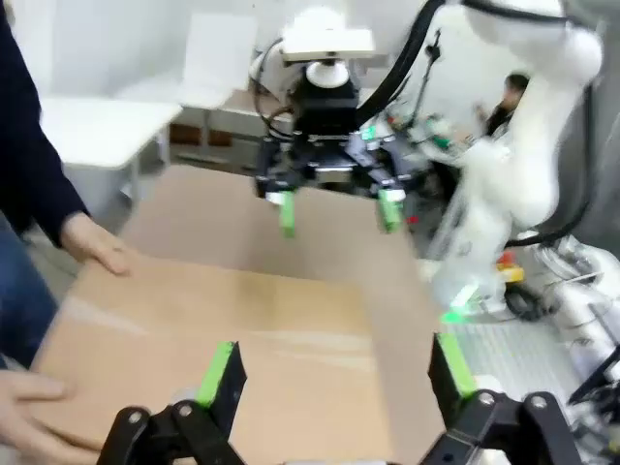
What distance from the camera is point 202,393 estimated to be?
10.8 centimetres

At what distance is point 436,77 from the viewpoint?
8.353 feet

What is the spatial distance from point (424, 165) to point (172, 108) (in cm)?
127.8

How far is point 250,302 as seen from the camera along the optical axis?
15.57 inches

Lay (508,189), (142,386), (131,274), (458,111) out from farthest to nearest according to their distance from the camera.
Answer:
(458,111), (508,189), (131,274), (142,386)

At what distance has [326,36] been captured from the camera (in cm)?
27.3

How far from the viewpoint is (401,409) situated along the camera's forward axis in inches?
16.52

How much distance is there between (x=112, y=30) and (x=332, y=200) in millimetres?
1804

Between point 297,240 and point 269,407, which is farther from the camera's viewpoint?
point 297,240

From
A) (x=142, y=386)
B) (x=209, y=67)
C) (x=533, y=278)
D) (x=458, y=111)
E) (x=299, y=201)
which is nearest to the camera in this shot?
(x=142, y=386)

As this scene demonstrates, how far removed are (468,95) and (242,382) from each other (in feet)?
10.255

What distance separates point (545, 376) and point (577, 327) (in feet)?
0.759

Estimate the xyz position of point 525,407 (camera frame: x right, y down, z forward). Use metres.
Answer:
(0.064, 0.050, 0.082)

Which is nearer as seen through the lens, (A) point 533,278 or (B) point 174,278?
(B) point 174,278

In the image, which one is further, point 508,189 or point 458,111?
point 458,111

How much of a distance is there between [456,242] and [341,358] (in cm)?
54.2

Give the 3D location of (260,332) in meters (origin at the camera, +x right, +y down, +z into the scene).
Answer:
(-0.053, 0.101, 0.363)

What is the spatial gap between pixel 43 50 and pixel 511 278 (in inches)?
82.21

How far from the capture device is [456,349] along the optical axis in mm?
118

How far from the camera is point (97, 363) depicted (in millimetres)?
282

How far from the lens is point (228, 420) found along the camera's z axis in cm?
11.4

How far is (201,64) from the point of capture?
171.3 centimetres

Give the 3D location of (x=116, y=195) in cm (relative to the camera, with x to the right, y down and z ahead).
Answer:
(-118.2, -26.0, 192.1)
